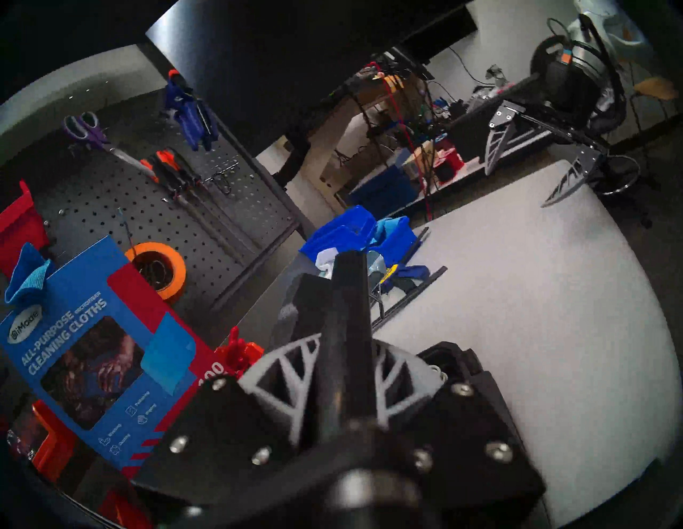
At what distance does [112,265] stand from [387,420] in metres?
0.339

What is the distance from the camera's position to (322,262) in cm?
65.5

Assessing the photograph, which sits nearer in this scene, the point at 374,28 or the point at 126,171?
the point at 374,28

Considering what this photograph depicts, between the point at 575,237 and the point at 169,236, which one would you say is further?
the point at 169,236

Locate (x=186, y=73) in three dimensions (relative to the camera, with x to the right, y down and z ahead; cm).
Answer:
(-29.2, -36.3, 41.8)

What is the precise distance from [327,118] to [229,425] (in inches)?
36.76

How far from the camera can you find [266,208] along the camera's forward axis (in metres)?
0.695

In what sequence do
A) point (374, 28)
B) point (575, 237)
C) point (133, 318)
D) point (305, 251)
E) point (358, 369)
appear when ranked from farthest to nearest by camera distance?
point (305, 251) → point (374, 28) → point (575, 237) → point (133, 318) → point (358, 369)

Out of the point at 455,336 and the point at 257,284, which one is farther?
the point at 257,284

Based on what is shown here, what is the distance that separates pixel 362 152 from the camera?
113.4 centimetres

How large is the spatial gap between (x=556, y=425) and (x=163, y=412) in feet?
1.297

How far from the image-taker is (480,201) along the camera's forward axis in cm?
57.8

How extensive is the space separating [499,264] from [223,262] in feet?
1.767

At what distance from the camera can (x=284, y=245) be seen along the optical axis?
2.428ft

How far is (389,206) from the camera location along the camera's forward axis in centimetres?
90.6

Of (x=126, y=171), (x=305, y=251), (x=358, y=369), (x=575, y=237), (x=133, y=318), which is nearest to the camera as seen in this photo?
(x=358, y=369)

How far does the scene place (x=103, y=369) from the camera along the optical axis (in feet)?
0.742

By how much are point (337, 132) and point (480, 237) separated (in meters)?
0.615

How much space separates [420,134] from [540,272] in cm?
132.2

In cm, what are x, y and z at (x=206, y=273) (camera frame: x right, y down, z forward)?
(-28.4, 1.8, 53.1)

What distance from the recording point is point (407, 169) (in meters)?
0.850

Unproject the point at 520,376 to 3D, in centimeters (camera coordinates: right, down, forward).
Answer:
(18.3, 11.3, 24.0)

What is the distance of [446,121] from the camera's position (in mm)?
1413
